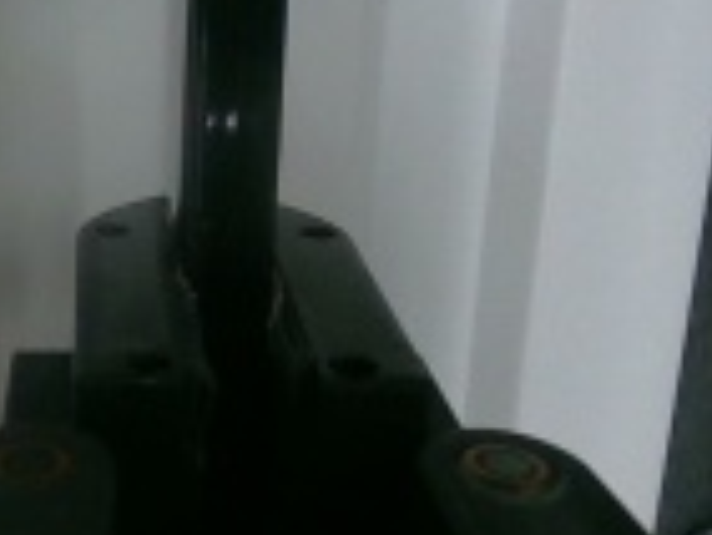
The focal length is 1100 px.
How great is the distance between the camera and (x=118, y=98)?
0.195 meters

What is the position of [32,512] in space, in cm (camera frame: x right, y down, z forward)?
(-2.0, 1.5, 6.7)

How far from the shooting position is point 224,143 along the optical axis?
87mm

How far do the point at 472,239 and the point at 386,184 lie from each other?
2.4 cm

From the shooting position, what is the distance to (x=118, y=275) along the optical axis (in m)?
0.093

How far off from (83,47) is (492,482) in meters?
0.137

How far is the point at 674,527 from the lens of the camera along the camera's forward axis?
4.824 ft

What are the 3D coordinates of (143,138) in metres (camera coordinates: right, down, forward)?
(-0.039, -0.024, 0.198)

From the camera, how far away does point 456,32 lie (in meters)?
0.223

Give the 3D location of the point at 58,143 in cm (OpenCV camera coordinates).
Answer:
(-5.3, -2.2, 19.2)

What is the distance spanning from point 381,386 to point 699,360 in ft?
4.639

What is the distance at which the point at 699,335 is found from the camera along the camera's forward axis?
56.14 inches

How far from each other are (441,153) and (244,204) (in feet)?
0.467

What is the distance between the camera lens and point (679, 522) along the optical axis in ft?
4.843

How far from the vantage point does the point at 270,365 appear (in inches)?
3.53

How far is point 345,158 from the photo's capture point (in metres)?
0.218
